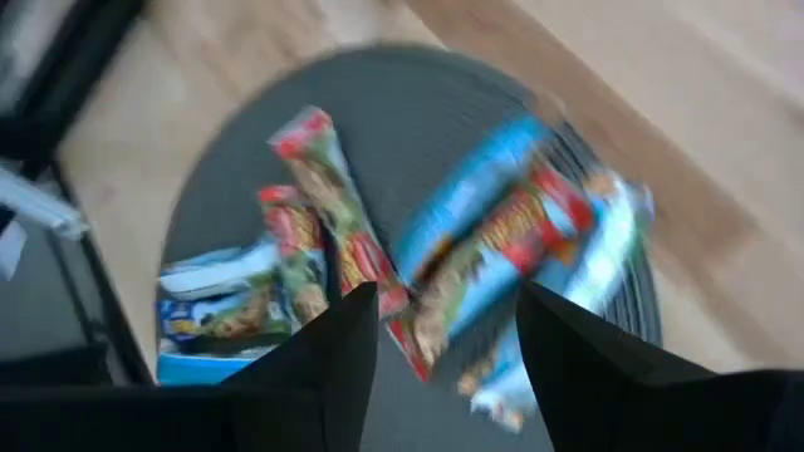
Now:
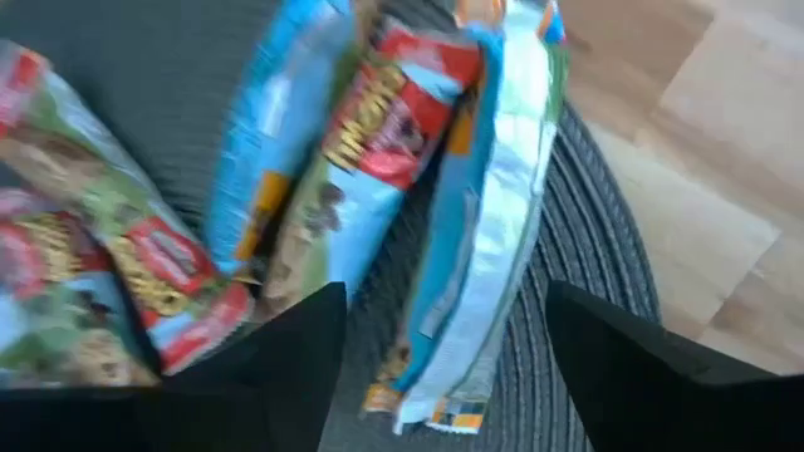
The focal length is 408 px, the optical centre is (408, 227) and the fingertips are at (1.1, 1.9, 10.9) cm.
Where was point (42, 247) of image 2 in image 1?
[298, 228]
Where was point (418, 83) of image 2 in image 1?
[550, 216]
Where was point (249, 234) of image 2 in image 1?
[422, 266]
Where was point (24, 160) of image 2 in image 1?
[306, 175]
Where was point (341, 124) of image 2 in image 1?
[495, 222]
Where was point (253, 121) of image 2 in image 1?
[445, 202]
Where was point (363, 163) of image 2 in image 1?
[503, 250]
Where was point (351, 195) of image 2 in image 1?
[491, 266]
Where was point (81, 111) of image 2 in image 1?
[338, 151]
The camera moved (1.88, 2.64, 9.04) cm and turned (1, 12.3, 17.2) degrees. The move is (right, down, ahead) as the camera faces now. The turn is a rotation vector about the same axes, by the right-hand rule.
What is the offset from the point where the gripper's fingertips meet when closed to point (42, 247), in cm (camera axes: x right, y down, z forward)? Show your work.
Match in image 1: (298, 228)
Lens distortion: small
Without the rotation = (298, 228) rotated by (-1, -12.3, -17.2) degrees = (205, 285)
Parallax in x = 205 - 42 = 163 px
Pixels from centre = 205 - 408 = -203 px
Depth = (focal length * move right - pixels from centre * move ahead) / parallax = (408 * 1.88 - (-203) * 9.04) / 163 = (767.04 - (-1835.12)) / 163 = 2602.16 / 163 = 16.0 cm
Right of the camera ~ -14.6 cm
Down from the camera ~ 0.8 cm
From the fingertips = (right, down, depth) - fingertips = (-14.6, 0.8, 16.0) - (1.1, 1.9, 10.9) = (-15.7, -1.1, 5.1) cm
Between the fingers? no
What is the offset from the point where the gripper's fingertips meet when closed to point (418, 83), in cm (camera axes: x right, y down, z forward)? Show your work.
Match in image 1: (550, 216)
Lens distortion: small
Without the rotation = (550, 216) rotated by (-1, -12.3, -17.2) degrees = (450, 197)
Parallax in y = 197 - 83 = 114 px
Pixels from centre = 197 - 227 = -30 px
Depth = (focal length * move down - pixels from centre * move ahead) / parallax = (408 * 2.64 - (-30) * 9.04) / 114 = (1077.12 - (-271.2)) / 114 = 1348.32 / 114 = 11.8 cm
Right of the camera = (x - centre x) * depth / focal length = (418 - 408) * 11.8 / 408 = 0.3 cm
Down from the camera = (y - centre y) * depth / focal length = (83 - 227) * 11.8 / 408 = -4.2 cm
From the fingertips = (right, down, depth) - fingertips = (0.3, -4.2, 11.8) - (1.1, 1.9, 10.9) = (-0.8, -6.1, 0.9) cm
Between the fingers? no
